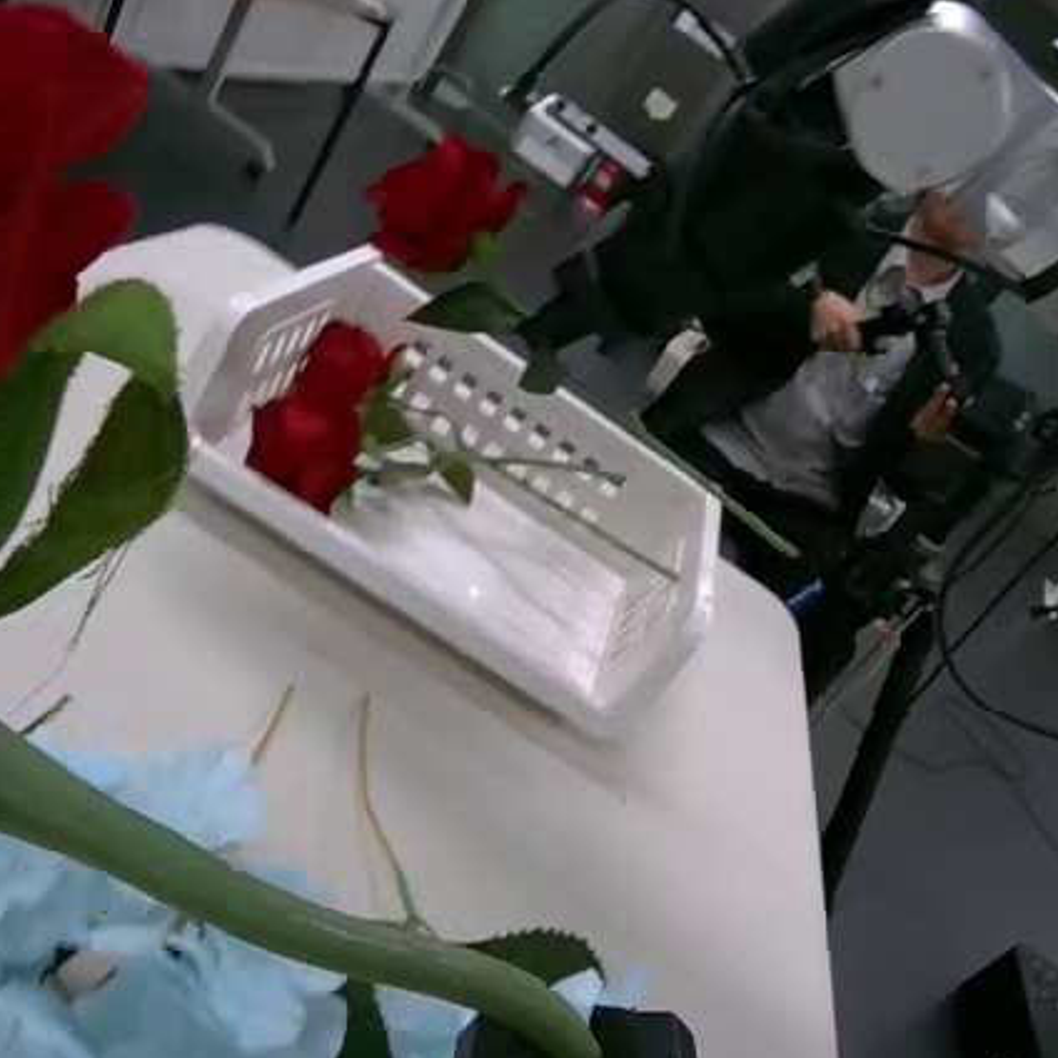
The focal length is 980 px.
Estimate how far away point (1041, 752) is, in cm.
340.0
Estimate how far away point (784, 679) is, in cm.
92.1
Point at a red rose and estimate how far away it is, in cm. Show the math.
Position in the image: (288, 442)
Endpoints: (252, 440), (356, 466)
Span in the image = sqrt((356 - 252)**2 + (466 - 440)**2) = 107 px
Physical span ~ 7.3 cm
Distance from the camera = focal length * physical span / span in the image = 980 * 7.3 / 107 = 66.9 cm
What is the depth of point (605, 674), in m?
0.706
